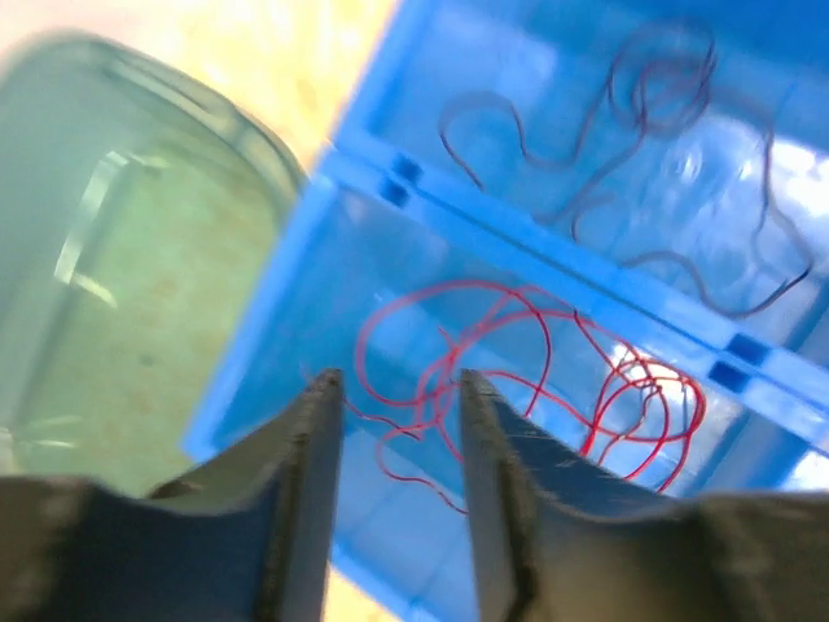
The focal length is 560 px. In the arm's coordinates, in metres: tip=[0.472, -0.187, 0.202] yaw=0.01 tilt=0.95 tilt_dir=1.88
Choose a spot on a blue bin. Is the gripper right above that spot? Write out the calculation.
Blue bin: pixel (828, 77)
Spot straight below the gripper: (520, 352)
Error right in the image ≈ 0.145 m
Error up in the image ≈ 0.132 m
Image right, in the arm's axes = (cos(yaw), sin(yaw)) = (cos(0.01), sin(0.01)) = (1.000, 0.010)
Image up, in the arm's axes = (-sin(yaw), cos(yaw)) = (-0.010, 1.000)
Move = error right · image right + error up · image up = 0.145 · (1.000, 0.010) + 0.132 · (-0.010, 1.000) = (0.144, 0.133) m
Goal = tip + move = (0.472, -0.187) + (0.144, 0.133) = (0.616, -0.054) m
Length of the move = √(0.144² + 0.133²) = 0.196 m
Lined up (within 0.02 m)? 0.196 ≥ 0.02, so no
